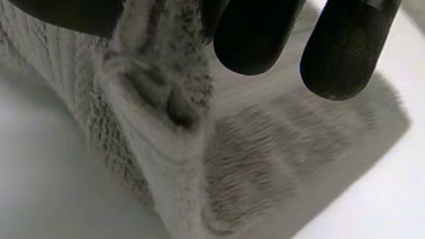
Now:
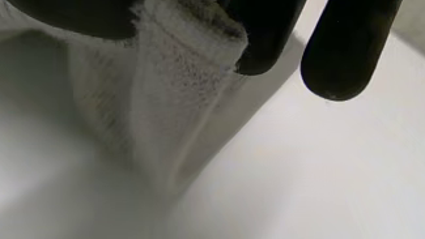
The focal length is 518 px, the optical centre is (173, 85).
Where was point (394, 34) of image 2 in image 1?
out of view
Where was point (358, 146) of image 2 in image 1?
out of view
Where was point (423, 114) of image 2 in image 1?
out of view
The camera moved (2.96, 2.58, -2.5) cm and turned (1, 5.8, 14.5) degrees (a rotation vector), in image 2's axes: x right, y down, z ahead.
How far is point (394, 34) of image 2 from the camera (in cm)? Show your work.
Same point in image 1: out of view, so can't triangulate
Estimated depth ≈ 59.1 cm
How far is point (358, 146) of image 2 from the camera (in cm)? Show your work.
Same point in image 1: out of view, so can't triangulate
Estimated depth ≈ 39.9 cm
